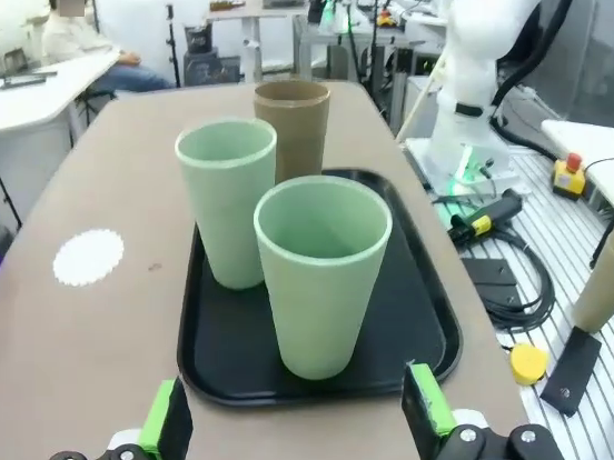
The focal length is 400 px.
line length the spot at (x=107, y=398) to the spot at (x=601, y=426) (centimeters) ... 60.3
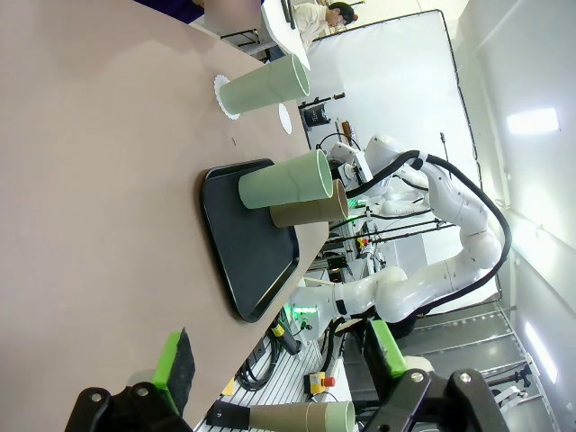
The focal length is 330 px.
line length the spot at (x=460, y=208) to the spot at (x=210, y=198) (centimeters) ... 64.5
